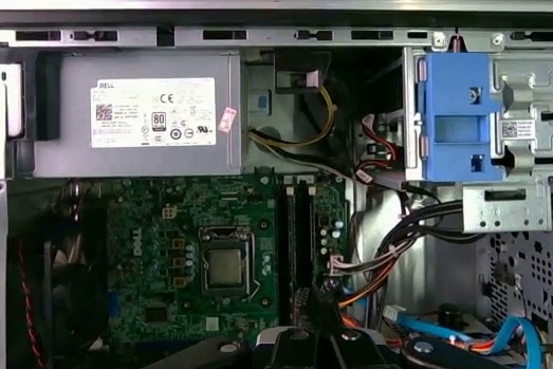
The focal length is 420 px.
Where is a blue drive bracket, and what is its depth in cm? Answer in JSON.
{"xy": [457, 106], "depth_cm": 26.3}
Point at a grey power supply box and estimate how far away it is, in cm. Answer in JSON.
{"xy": [145, 111], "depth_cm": 26.3}
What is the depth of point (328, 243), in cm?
40.6
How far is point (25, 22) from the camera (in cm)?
24.6
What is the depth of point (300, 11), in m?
0.257
